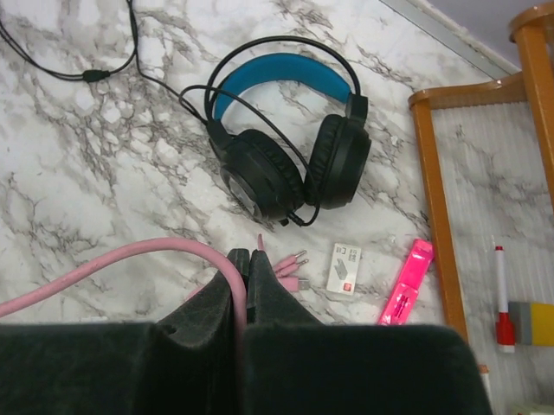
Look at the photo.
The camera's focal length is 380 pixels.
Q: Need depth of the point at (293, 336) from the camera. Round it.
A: 3 centimeters or so.
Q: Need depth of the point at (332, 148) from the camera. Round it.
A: 36 centimeters or so.
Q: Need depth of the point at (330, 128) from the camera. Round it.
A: 37 centimeters or so.
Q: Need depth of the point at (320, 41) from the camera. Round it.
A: 49 centimeters or so.
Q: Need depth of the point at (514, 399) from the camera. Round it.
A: 40 centimeters or so.
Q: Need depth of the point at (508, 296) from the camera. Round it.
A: 42 centimeters or so.
